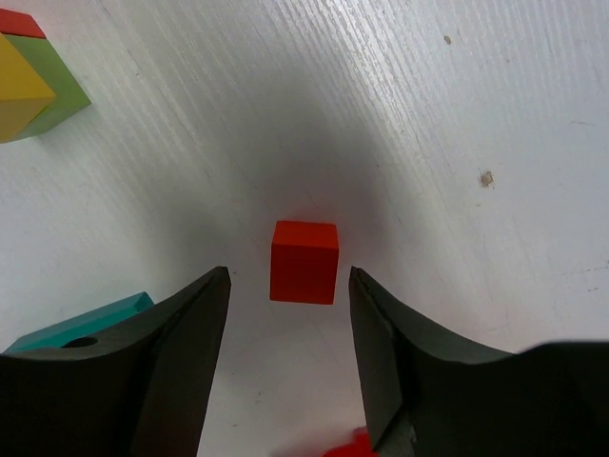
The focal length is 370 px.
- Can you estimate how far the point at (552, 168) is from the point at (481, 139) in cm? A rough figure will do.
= 3
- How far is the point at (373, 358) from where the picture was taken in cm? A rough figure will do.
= 10
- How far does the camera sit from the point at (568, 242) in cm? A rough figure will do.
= 16
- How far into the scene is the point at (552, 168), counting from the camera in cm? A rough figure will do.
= 15
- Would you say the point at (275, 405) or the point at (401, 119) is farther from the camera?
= point at (275, 405)
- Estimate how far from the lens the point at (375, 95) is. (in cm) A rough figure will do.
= 14
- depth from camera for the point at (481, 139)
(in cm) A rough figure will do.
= 14
